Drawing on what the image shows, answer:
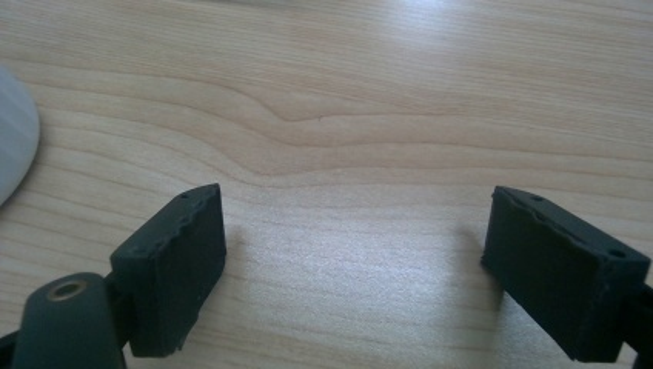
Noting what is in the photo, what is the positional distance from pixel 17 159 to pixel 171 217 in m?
0.080

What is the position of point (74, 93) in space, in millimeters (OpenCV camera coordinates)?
(-102, -37, 135)

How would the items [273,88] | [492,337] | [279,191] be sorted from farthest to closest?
[273,88] > [279,191] > [492,337]

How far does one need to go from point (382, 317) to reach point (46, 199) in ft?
0.383

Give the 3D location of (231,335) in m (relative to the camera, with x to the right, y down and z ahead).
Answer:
(-0.026, 0.042, 0.093)

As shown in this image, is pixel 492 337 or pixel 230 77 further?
pixel 230 77

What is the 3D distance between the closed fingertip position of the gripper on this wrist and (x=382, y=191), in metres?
0.011

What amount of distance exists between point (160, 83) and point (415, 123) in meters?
0.104

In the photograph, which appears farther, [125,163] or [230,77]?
[230,77]

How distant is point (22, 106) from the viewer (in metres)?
0.117

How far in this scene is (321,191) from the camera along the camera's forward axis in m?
0.114

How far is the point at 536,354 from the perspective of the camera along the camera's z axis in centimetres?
9.1

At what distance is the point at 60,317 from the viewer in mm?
50

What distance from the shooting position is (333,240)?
106mm

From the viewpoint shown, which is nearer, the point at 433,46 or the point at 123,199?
the point at 123,199

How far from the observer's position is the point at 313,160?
0.120 meters

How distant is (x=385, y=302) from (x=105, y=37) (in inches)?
6.46

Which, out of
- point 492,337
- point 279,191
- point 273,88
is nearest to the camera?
point 492,337

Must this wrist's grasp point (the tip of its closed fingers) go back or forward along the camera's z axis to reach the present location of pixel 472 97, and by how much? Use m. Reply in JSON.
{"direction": "forward", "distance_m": 0.022}

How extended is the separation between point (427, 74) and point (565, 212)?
0.086m

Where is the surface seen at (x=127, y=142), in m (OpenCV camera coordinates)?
(-0.074, -0.016, 0.124)

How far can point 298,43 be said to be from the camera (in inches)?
5.86

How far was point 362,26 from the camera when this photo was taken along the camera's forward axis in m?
0.154

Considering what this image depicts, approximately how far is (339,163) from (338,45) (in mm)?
61

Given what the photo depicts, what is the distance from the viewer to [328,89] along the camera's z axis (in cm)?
13.6

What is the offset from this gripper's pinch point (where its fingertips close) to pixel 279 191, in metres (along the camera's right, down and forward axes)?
(-0.025, -0.004, 0.002)

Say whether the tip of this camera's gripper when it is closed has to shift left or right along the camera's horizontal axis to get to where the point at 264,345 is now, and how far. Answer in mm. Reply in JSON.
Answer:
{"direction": "left", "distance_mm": 26}
